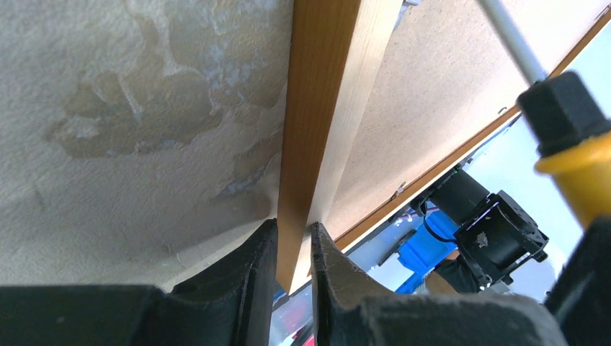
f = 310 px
(1) If I'm looking through this camera, how far away is the spot at 151,133?
A: 3.4 centimetres
B: 7.5 centimetres
C: 0.7 centimetres
D: 1.5 centimetres
Solution: B
(2) What's the camera depth reading for the spot at 323,132?
A: 9.5 centimetres
B: 14.0 centimetres
Solution: A
(3) Which is nearest the camera out of the spot at 432,202 and the spot at 348,149?
A: the spot at 348,149
B: the spot at 432,202
Solution: A
(4) Is the gap between the camera and the spot at 296,298 smaller than 20 centimetres?
A: No
B: Yes
Solution: A
(5) Give the depth of the spot at 142,164 relative to the camera.
A: 3.9 centimetres
B: 7.9 centimetres
Solution: B
(6) Please tell me the depth of the spot at 104,119 as seen from the camera.
A: 14.0 centimetres
B: 6.4 centimetres
C: 30.7 centimetres
Solution: B
